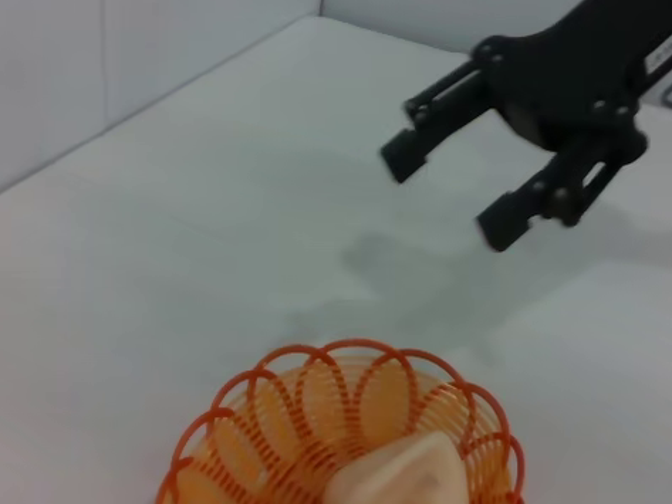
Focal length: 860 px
Question: depth from camera for the basket near (x=210, y=486)
A) 17.8 centimeters B) 8.4 centimeters C) 3.9 centimeters D) 37.8 centimeters
Answer: D)

Question: Work out how far the tabletop near (x=84, y=294) is from the camera's viewpoint.
A) 87.8 centimeters B) 48.7 centimeters
Answer: B)

Question: Depth to the spot at pixel (x=595, y=490), please.
A) 5.3 centimeters B) 21.3 centimeters C) 10.6 centimeters D) 42.9 centimeters
Answer: D)

Question: Nearer to camera: the spot at pixel (x=212, y=152), or the spot at pixel (x=337, y=318)?
A) the spot at pixel (x=337, y=318) B) the spot at pixel (x=212, y=152)
Answer: A)

Question: The tabletop near (x=84, y=294) and the basket near (x=210, y=486): distance?
A) 27.9 centimeters B) 16.1 centimeters
Answer: B)

